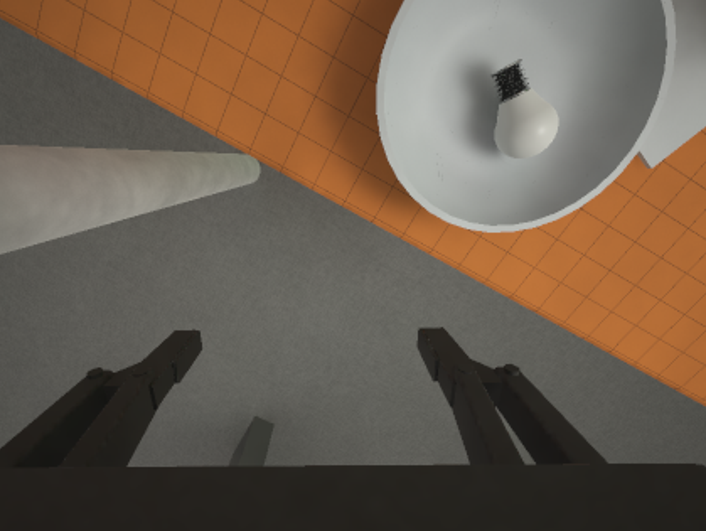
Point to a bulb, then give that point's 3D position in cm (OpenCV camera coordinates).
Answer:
(523, 115), at (6.6, -5.9, 13.8)

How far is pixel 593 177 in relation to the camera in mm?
149

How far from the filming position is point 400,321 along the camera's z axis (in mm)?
1220

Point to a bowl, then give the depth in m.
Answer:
(572, 56), 0.150 m

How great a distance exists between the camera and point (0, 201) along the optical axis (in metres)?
0.233

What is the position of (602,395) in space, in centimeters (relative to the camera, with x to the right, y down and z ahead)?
(95.0, 50.0, 134.5)

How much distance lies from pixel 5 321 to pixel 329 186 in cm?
166.7

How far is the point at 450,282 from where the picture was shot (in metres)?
1.181

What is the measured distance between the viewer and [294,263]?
113.9cm

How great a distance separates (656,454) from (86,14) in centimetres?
207.5

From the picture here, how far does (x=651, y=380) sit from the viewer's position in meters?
1.329

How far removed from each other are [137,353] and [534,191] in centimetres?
146.0

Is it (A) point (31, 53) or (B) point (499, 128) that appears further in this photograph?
(A) point (31, 53)

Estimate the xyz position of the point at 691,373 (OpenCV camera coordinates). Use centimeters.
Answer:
(19.9, 6.4, 21.1)

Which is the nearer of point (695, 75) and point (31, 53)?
point (695, 75)

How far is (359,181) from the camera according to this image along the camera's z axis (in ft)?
0.557

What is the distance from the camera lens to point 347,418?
1.349 meters

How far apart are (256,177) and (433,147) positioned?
3.147 ft
